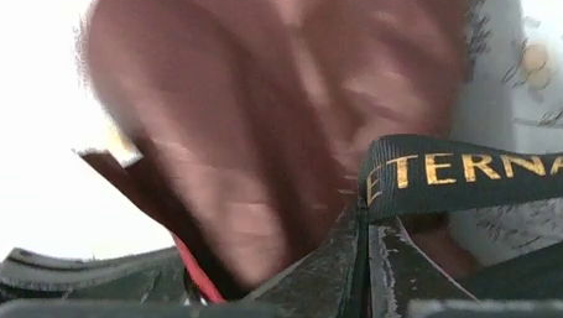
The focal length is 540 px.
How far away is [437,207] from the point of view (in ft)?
0.444

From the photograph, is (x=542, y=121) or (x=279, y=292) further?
(x=542, y=121)

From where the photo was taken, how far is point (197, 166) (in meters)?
0.217

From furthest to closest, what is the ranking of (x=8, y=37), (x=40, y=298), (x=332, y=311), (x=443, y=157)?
(x=8, y=37)
(x=40, y=298)
(x=443, y=157)
(x=332, y=311)

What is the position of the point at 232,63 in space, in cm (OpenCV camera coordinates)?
(-1.9, -3.8, 21.8)

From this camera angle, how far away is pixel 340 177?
0.219m

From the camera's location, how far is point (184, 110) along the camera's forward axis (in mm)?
216

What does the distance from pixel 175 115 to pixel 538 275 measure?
0.150 m

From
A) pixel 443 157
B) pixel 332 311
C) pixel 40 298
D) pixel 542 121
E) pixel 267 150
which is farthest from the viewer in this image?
pixel 40 298

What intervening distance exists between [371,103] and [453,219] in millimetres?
71

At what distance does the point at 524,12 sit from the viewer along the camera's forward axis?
0.189 meters

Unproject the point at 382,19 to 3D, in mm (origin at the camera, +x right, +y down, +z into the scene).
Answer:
(39, -54, 202)

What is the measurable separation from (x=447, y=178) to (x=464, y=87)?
3.70 inches

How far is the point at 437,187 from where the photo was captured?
13.6 cm

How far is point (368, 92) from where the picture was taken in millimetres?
206

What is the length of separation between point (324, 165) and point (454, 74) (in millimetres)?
64

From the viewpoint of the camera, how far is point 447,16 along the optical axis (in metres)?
0.200

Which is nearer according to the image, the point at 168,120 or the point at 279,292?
the point at 279,292

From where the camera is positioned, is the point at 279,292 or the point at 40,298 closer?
the point at 279,292

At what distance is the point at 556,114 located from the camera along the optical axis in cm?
18.6

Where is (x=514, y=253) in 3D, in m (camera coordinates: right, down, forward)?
(0.097, 0.039, 0.212)

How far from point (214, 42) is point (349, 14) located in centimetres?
5.5

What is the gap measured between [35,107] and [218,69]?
1.873 ft
